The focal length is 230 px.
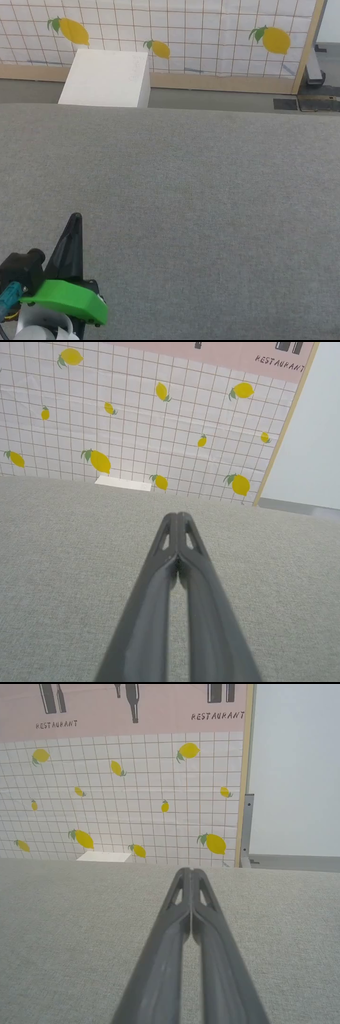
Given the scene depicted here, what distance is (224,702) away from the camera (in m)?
0.733

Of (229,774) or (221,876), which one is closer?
(221,876)

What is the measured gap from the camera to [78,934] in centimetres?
30.0

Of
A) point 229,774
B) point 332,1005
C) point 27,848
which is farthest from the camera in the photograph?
point 27,848

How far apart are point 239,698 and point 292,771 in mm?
360

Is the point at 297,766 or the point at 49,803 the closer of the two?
the point at 297,766

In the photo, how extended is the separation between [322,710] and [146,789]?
696mm

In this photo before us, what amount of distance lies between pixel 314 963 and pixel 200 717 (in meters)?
0.780

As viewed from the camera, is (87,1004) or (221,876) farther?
(221,876)

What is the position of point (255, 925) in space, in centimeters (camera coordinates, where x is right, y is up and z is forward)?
(11.0, -9.1, 29.3)

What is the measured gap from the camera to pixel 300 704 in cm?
79.2

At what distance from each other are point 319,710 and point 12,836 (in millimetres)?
1418

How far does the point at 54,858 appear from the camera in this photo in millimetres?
1161

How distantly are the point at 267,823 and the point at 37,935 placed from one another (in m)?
0.953

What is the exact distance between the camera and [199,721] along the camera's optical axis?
0.771 m

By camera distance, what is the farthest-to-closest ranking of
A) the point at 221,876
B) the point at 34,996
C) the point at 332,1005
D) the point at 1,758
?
the point at 1,758
the point at 221,876
the point at 34,996
the point at 332,1005

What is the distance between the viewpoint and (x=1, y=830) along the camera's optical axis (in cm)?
115.6

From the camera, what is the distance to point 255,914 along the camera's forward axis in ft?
1.023

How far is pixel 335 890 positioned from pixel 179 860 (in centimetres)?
68.2

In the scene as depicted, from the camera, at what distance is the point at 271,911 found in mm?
316

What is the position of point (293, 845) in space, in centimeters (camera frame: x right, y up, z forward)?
(56.0, 3.7, 102.5)

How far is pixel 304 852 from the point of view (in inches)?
40.44

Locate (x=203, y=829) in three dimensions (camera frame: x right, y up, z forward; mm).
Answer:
(134, 96, 924)
